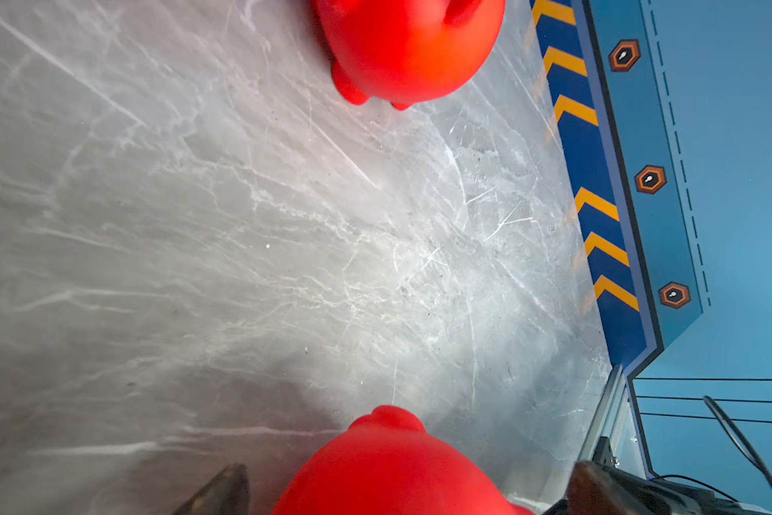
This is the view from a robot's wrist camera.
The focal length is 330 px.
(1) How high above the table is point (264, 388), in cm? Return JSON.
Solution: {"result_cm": 0.0}
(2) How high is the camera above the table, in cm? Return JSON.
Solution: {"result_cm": 16.0}
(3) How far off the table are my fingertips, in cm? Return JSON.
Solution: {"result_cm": 8.9}
